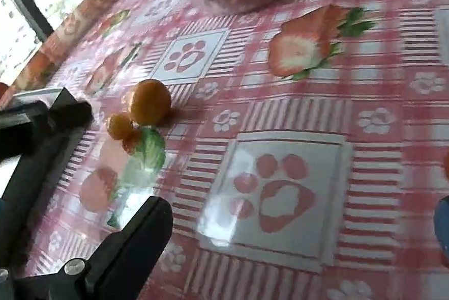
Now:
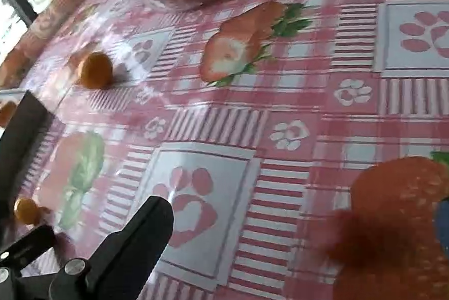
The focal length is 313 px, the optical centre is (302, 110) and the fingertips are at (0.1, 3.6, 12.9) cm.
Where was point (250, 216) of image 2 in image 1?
[350, 195]
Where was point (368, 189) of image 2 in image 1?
out of view
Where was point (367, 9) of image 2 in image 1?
[424, 13]
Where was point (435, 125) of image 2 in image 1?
out of view
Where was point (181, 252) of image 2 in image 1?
[279, 237]
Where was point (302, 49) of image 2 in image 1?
[372, 47]
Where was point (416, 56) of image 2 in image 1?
out of view
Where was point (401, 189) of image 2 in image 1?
out of view
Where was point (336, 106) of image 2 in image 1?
[415, 95]
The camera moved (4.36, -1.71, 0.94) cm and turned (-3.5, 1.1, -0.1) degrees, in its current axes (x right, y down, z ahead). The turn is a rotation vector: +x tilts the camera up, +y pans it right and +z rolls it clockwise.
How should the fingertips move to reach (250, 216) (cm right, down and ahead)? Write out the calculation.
In image 1: (350, 195)
Lens distortion: small
Without the rotation = (350, 195) rotated by (3.5, -1.1, 0.1) degrees = (343, 175)
Parallax in x = 343 - 250 = 93 px
Pixels from centre = 343 - 302 = 41 px
Depth = (focal length * move right - pixels from centre * move ahead) / parallax = (313 * 4.36 - 41 * 0.94) / 93 = (1364.68 - 38.54) / 93 = 1326.14 / 93 = 14.3 cm
Right of the camera: about -2.5 cm
Down from the camera: about 5.0 cm
Offset = (right, down, depth) - fingertips = (-2.5, 5.0, 14.3) - (0.1, 3.6, 12.9) = (-2.6, 1.4, 1.4) cm
Between the fingers? maybe
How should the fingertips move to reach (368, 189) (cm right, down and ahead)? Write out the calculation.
In image 1: out of view, so can't triangulate
Depth: about 12.9 cm
Right of the camera: about 2.8 cm
Down from the camera: about 3.4 cm
Offset = (right, down, depth) - fingertips = (2.8, 3.4, 12.9) - (0.1, 3.6, 12.9) = (2.7, -0.2, 0.0) cm
Between the fingers? maybe
